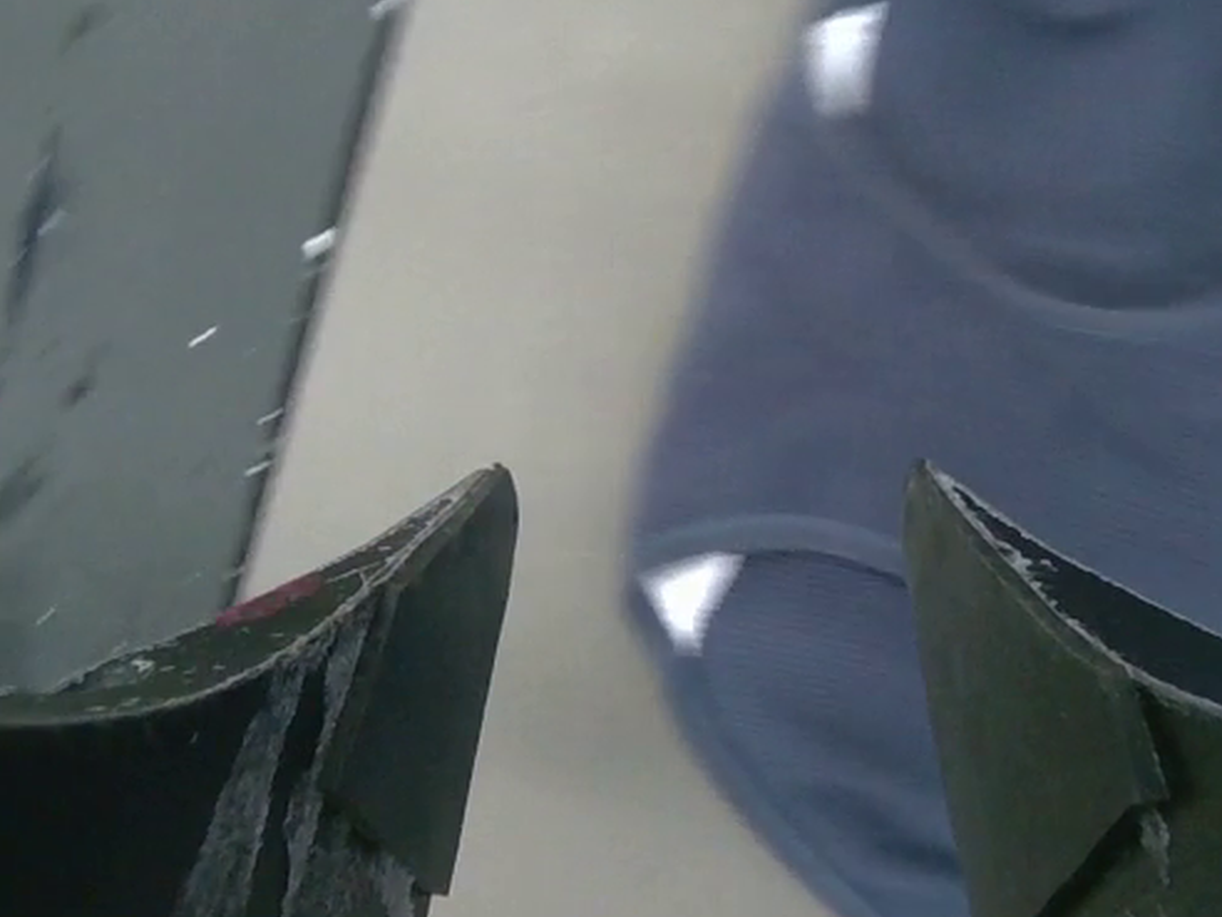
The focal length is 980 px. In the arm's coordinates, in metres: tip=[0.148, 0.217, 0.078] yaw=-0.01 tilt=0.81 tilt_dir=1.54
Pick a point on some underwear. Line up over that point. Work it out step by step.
Underwear: pixel (1131, 334)
Going straight down, the gripper lands at: (706, 440)
Offset right in the image ≈ 0.092 m
Offset up in the image ≈ 0.024 m
Image right, in the arm's axes = (cos(yaw), sin(yaw)) = (cos(-0.01), sin(-0.01)) = (1.000, -0.010)
Image up, in the arm's axes = (-sin(yaw), cos(yaw)) = (0.010, 1.000)
Move = offset right × image right + offset up × image up = 0.092 × (1.000, -0.010) + 0.024 × (0.010, 1.000) = (0.092, 0.023) m
New position = tip + move = (0.148, 0.217) + (0.092, 0.023) = (0.240, 0.240) m
Length of the move = √(0.092² + 0.023²) = 0.095 m
Lined up to begin with (within 0.02 m)? 0.095 ≥ 0.02, so no
